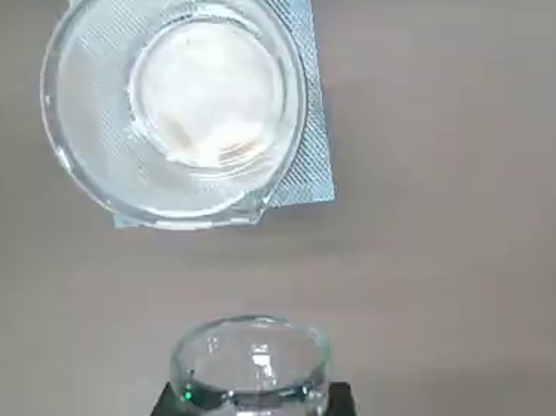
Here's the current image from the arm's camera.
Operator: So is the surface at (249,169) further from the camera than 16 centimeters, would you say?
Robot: yes
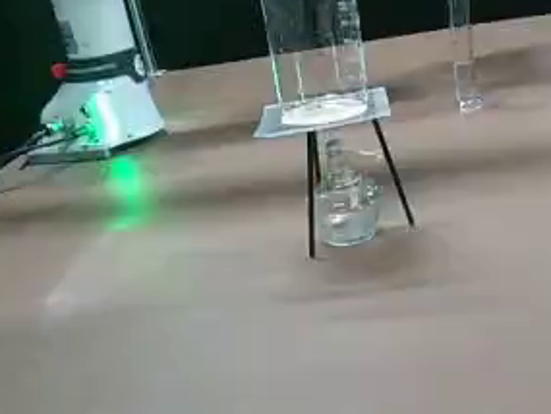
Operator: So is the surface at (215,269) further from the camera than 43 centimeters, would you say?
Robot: yes
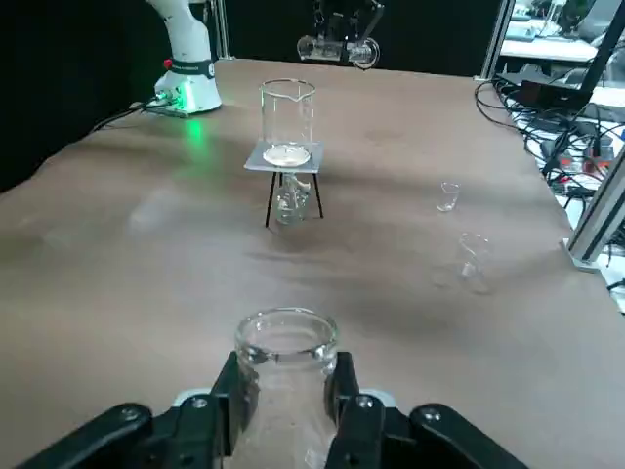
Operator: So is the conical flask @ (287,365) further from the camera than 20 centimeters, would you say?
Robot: no
